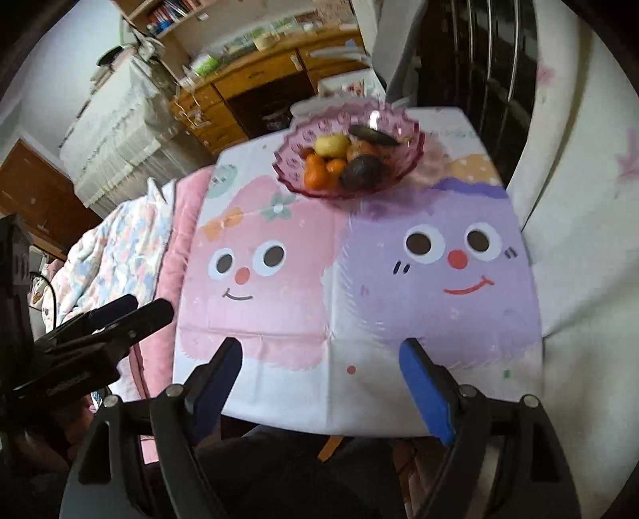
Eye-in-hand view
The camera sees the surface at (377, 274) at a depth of 35.9 centimeters.
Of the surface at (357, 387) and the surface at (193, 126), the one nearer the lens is the surface at (357, 387).
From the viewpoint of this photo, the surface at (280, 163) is 41.7 centimeters away.
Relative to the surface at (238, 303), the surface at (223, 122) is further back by 77.6 centimeters.
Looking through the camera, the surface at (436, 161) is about 39.5 centimeters away.
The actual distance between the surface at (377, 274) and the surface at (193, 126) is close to 151.2 centimeters.
